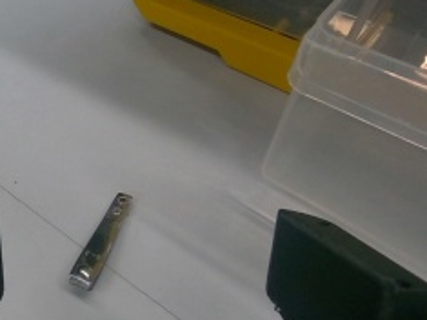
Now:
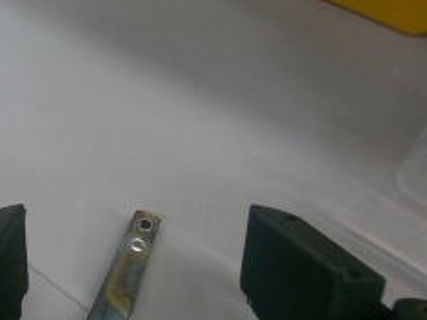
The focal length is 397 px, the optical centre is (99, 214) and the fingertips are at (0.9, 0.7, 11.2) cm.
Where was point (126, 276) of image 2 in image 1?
[109, 227]
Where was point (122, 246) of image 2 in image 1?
[108, 213]
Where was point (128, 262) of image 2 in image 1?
[111, 220]
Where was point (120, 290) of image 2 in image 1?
[105, 233]
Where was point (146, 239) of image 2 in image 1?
[122, 207]
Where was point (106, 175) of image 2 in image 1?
[100, 173]
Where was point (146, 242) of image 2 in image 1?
[122, 209]
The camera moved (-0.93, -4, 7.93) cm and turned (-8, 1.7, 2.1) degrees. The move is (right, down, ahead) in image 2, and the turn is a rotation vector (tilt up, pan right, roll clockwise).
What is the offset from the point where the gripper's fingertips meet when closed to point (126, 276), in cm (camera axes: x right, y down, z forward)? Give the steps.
In image 1: (109, 227)
Lens distortion: small
With the camera's turn undone = (109, 227) rotated by (8, -1.7, -2.1) degrees = (97, 171)
Parallax in y = 171 - 276 = -105 px
Pixels from centre = 171 - 214 = -43 px
Depth = (focal length * move down - pixels from centre * move ahead) / parallax = (397 * (-4) - (-43) * 7.93) / (-105) = (-1588 - (-340.99)) / (-105) = -1247.01 / (-105) = 11.9 cm
Right of the camera = (x - centre x) * depth / focal length = (126 - 99) * 11.9 / 397 = 0.8 cm
Down from the camera = (y - centre y) * depth / focal length = (276 - 214) * 11.9 / 397 = 1.9 cm
From the fingertips = (right, down, depth) - fingertips = (0.8, 1.9, 11.9) - (0.9, 0.7, 11.2) = (-0.1, 1.2, 0.7) cm
Is that point where the fingertips would close? maybe
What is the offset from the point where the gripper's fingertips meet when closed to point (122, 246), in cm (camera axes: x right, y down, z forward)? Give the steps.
In image 1: (108, 213)
Lens distortion: small
With the camera's turn undone = (108, 213) rotated by (8, -1.7, -2.1) degrees = (95, 157)
Parallax in y = 157 - 246 = -89 px
Pixels from centre = 157 - 214 = -57 px
Depth = (focal length * move down - pixels from centre * move ahead) / parallax = (397 * (-4) - (-57) * 7.93) / (-89) = (-1588 - (-452.01)) / (-89) = -1135.99 / (-89) = 12.8 cm
Right of the camera = (x - centre x) * depth / focal length = (122 - 99) * 12.8 / 397 = 0.7 cm
Down from the camera = (y - centre y) * depth / focal length = (246 - 214) * 12.8 / 397 = 1.0 cm
From the fingertips = (right, down, depth) - fingertips = (0.7, 1.0, 12.8) - (0.9, 0.7, 11.2) = (-0.2, 0.3, 1.6) cm
Is that point where the fingertips would close? maybe
